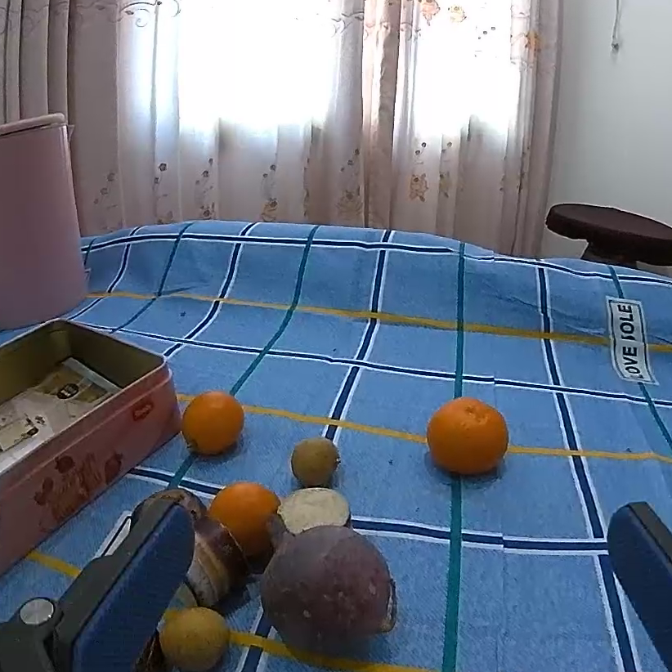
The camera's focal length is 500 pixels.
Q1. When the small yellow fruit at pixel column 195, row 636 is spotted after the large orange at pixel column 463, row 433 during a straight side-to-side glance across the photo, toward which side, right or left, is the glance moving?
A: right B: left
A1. B

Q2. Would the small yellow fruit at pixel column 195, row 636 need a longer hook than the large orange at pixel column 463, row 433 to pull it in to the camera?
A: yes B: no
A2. B

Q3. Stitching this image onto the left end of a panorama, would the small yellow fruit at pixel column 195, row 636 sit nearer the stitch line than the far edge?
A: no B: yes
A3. A

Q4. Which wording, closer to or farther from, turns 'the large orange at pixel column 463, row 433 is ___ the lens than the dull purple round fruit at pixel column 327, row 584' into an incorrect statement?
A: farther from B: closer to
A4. B

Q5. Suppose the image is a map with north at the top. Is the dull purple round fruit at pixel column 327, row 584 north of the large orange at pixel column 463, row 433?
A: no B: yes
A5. A

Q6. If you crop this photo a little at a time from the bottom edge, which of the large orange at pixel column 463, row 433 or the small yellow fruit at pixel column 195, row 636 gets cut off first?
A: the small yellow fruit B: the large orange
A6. A

